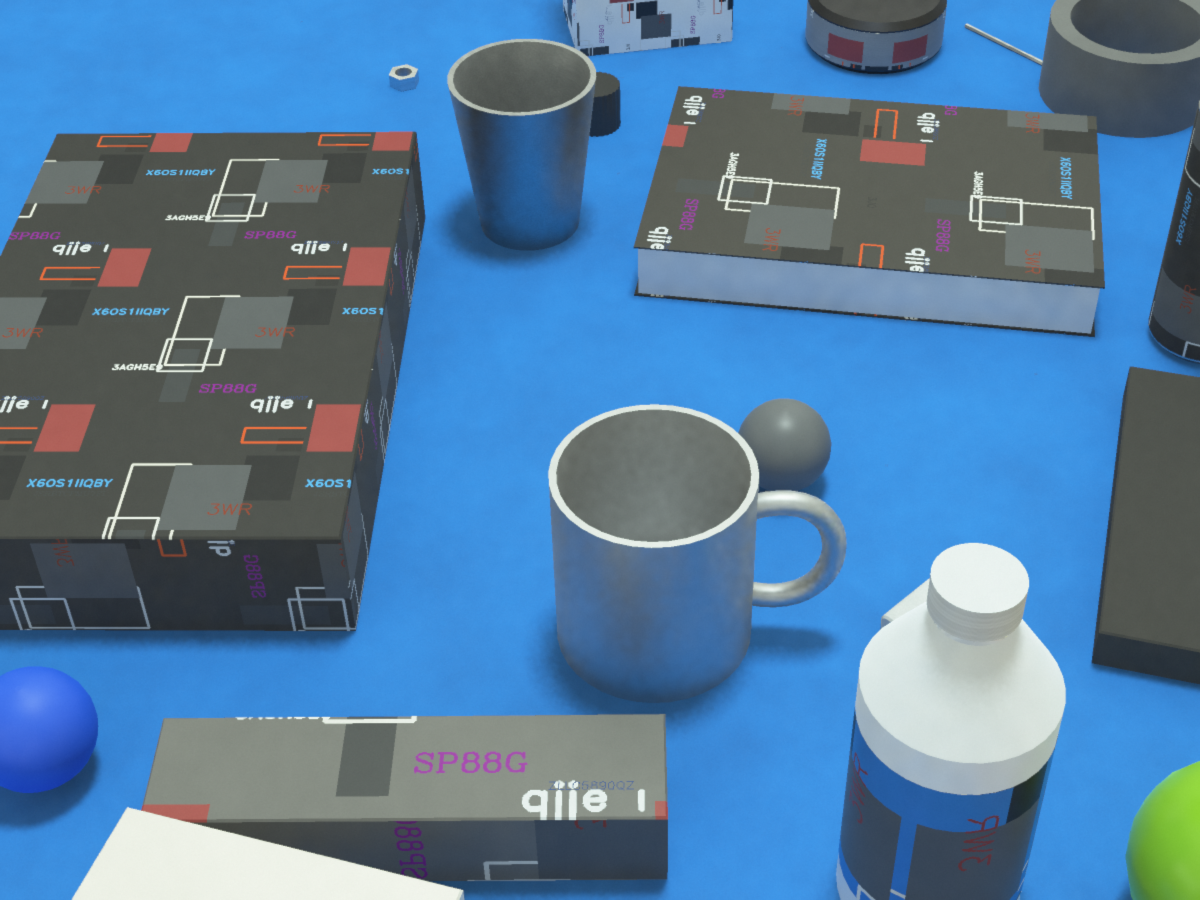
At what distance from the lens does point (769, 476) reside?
0.796 meters

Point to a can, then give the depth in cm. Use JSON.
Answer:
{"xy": [875, 33], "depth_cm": 106.9}

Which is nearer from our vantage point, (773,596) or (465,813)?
(465,813)

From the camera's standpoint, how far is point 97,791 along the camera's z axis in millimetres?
701

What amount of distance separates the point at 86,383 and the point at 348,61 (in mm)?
390

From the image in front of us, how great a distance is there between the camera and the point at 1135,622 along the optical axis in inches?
28.65

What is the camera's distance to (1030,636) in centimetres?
57.1

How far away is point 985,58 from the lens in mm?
1103

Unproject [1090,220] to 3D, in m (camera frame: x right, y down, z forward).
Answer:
(0.252, -0.118, 0.919)

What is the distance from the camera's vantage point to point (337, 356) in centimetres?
80.9

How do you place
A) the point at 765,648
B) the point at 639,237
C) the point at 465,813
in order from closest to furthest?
the point at 465,813 → the point at 765,648 → the point at 639,237

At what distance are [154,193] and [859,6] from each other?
0.443 m

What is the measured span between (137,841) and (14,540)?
16.7 centimetres

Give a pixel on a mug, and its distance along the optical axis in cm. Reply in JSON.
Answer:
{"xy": [675, 589], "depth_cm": 68.4}

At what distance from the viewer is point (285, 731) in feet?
2.204

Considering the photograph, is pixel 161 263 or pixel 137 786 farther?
pixel 161 263

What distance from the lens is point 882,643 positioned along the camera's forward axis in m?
0.586

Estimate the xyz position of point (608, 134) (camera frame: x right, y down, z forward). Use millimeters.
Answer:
(5, -185, 1047)

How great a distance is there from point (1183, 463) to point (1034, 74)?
0.373 meters
